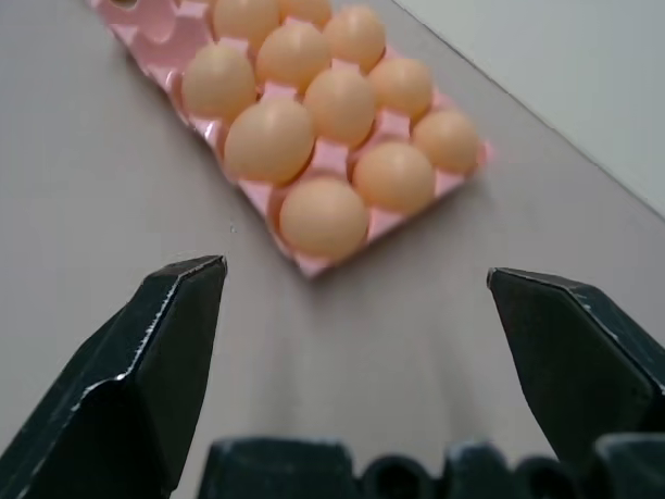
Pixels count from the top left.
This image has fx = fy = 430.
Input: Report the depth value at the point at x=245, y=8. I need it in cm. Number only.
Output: 25.0
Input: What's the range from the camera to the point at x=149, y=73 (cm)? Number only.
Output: 23.9
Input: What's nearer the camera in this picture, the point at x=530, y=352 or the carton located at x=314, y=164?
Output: point at x=530, y=352
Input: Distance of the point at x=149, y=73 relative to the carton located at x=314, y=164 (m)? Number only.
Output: 0.116
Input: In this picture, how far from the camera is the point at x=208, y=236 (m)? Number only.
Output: 0.214
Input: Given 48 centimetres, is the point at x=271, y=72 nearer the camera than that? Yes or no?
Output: yes
